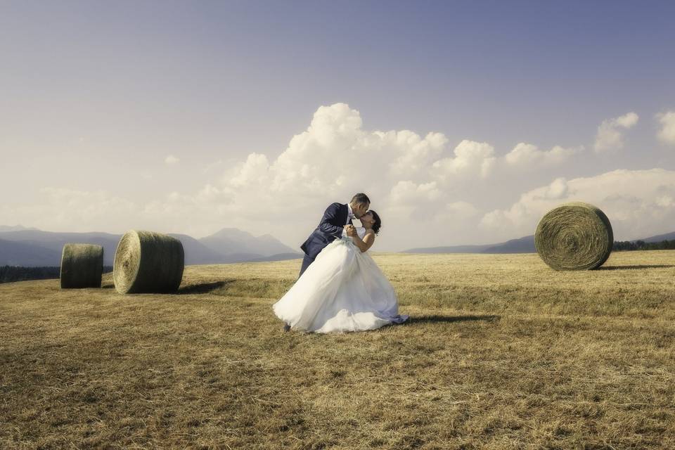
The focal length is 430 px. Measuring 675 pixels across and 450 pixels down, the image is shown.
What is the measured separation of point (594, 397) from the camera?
413cm

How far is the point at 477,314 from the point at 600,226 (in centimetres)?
922

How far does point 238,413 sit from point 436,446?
71.3 inches

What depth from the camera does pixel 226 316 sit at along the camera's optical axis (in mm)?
9516

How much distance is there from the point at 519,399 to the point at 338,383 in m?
1.83

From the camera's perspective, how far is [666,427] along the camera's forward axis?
343 cm

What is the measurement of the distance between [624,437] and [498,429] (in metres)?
0.92

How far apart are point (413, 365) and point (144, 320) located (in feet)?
22.0

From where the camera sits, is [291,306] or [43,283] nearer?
[291,306]

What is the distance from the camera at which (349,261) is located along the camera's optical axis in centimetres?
776

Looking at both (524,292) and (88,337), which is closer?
(88,337)

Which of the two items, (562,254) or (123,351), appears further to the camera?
(562,254)

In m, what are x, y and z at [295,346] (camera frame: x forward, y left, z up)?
(6.48, 0.64, -1.85)

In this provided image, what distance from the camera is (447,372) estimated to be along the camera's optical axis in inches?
197

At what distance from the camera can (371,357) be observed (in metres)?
5.71

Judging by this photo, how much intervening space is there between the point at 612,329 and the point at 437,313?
10.9ft

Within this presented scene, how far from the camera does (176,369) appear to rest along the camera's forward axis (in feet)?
17.8

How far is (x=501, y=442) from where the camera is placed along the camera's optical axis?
3217 millimetres

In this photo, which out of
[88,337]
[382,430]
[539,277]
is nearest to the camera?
[382,430]

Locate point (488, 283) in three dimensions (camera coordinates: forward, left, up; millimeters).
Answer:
(12016, -4254, -1656)

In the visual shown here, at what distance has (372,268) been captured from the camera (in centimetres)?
829

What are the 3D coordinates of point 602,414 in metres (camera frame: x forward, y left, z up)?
(3.73, -2.32, -1.66)

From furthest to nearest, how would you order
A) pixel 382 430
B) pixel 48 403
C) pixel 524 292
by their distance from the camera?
pixel 524 292, pixel 48 403, pixel 382 430
